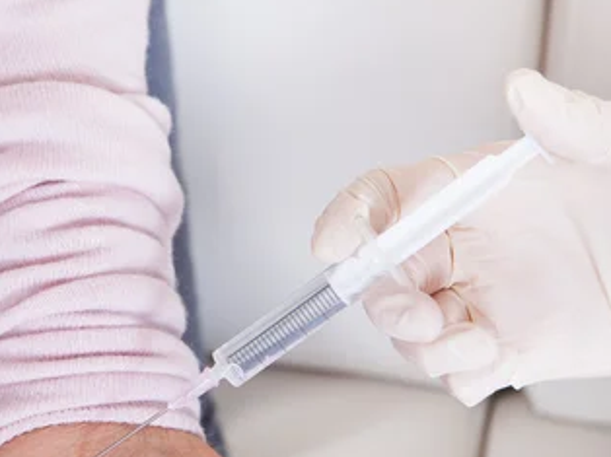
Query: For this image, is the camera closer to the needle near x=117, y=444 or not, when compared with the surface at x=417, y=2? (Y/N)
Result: Y
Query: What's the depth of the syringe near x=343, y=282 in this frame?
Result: about 54.0cm
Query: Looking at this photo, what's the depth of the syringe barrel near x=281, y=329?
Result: about 55.1cm
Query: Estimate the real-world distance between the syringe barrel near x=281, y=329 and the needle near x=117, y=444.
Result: about 6.3cm
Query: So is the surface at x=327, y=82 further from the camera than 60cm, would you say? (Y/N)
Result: Y
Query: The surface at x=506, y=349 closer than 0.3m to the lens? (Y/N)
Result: N
